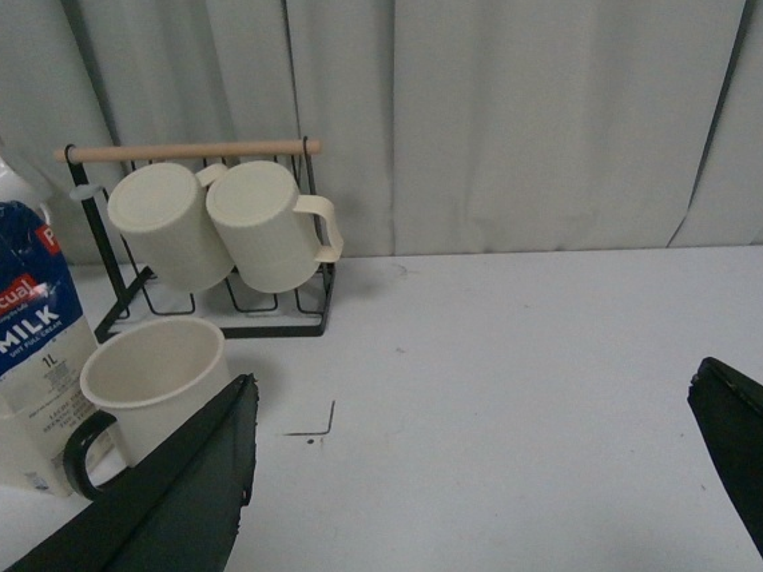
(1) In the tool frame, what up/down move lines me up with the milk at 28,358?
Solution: The gripper should go 14.6 cm down.
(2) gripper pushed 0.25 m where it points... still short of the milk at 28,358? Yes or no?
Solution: no
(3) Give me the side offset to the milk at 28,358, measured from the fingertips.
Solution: My estimate is 24.2 cm left.
